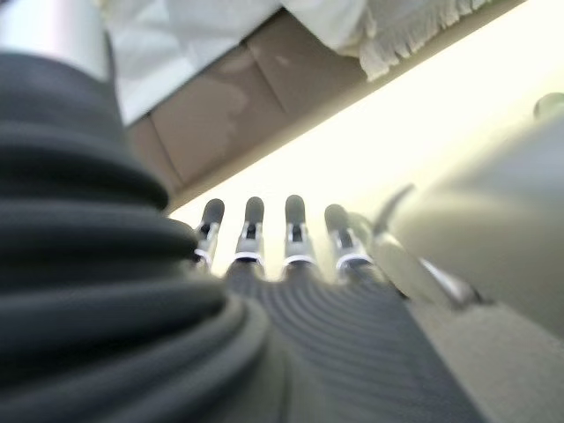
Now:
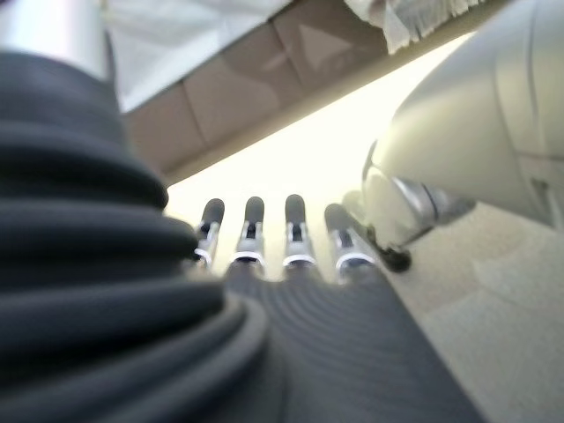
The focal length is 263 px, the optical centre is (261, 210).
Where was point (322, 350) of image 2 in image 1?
on the gripper
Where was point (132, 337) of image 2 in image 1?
on the gripper
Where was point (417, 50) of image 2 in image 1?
[406, 64]
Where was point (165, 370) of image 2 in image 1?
on the gripper
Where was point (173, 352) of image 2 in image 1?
on the gripper
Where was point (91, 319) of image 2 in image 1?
on the gripper
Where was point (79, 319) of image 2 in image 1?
on the gripper
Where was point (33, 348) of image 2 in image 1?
on the gripper
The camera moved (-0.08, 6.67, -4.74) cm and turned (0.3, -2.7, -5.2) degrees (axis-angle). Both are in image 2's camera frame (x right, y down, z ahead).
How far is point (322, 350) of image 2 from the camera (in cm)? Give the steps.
Same point in image 1: it moves with the camera, so can't triangulate
Depth ≈ 5.7 cm
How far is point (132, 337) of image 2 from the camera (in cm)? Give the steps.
Same point in image 1: it moves with the camera, so can't triangulate
Depth ≈ 5.0 cm
